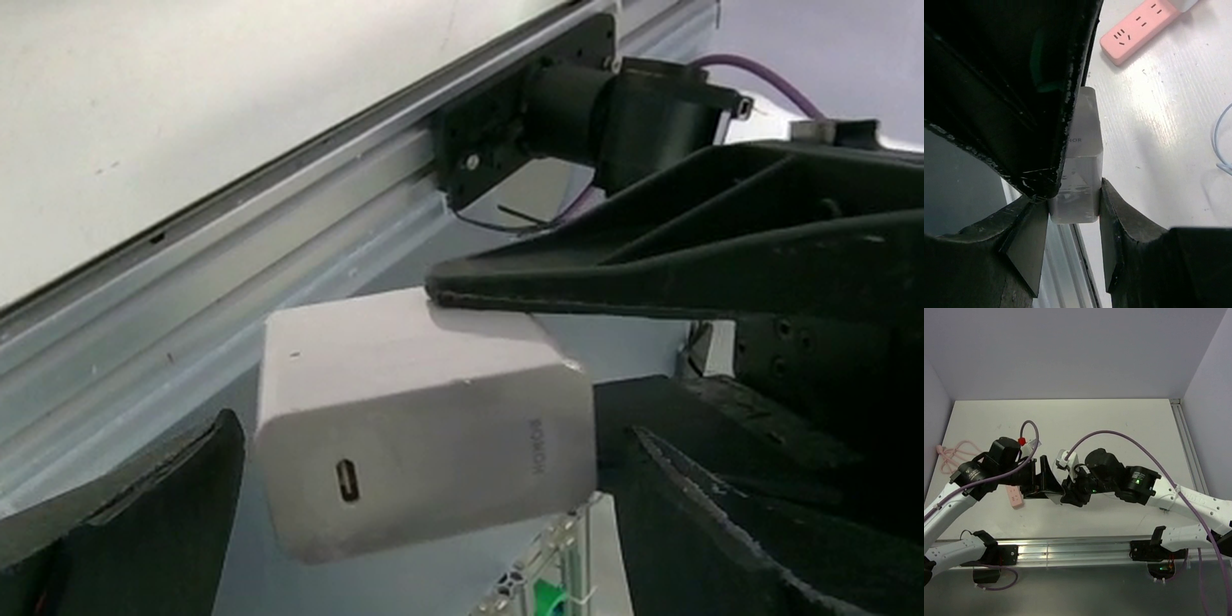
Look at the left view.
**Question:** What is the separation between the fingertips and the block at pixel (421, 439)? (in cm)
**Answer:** approximately 2.3 cm

